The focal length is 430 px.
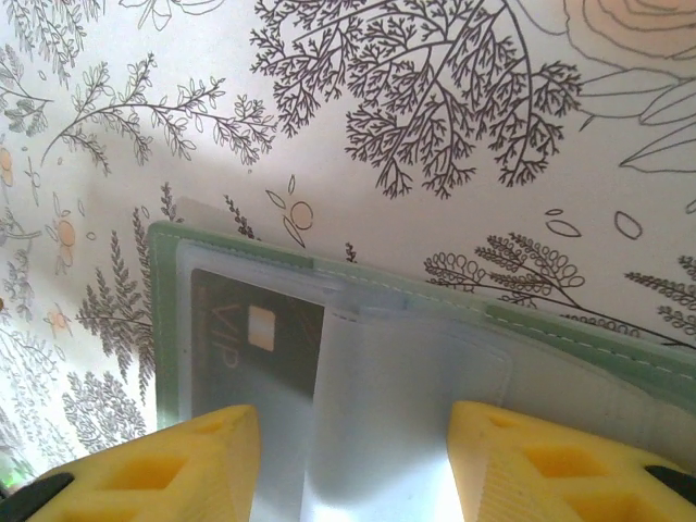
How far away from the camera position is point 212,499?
0.210 feet

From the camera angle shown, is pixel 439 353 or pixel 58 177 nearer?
pixel 439 353

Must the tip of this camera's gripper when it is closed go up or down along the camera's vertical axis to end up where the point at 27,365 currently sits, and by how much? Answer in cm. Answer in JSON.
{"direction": "down", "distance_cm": 2.0}

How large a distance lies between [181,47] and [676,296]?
138 millimetres

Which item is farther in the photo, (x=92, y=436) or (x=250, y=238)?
(x=92, y=436)

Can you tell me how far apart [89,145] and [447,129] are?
13.9 centimetres

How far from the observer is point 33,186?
0.611 ft

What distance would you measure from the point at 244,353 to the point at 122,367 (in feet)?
0.28

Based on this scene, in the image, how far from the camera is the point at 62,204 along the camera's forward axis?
6.92 inches

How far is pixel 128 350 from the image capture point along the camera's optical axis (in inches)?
6.54

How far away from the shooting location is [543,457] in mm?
71

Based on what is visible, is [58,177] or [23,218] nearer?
[58,177]

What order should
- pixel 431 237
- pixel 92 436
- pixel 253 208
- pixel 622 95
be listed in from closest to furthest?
1. pixel 622 95
2. pixel 431 237
3. pixel 253 208
4. pixel 92 436

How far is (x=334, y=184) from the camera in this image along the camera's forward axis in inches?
4.12

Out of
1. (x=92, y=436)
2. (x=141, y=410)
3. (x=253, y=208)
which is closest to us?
(x=253, y=208)

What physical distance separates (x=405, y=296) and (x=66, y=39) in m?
0.16

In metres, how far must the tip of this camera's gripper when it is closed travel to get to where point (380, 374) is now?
0.01

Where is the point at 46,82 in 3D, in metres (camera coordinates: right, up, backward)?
(-0.121, 0.071, -0.167)

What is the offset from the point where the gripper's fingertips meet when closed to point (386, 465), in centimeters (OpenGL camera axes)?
(0.7, -1.4, -0.9)

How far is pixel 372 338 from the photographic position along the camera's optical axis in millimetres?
95

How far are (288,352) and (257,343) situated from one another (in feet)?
0.03

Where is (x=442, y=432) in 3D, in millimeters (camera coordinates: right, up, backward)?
(21, -39, -96)

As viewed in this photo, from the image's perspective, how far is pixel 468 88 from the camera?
0.09m

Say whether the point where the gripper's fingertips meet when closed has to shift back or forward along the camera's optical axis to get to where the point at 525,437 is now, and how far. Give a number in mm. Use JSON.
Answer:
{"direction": "back", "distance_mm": 21}

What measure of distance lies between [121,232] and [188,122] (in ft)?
0.18

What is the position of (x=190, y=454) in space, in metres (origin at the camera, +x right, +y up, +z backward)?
(-0.027, -0.032, -0.070)

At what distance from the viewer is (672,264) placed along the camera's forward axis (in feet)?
0.23
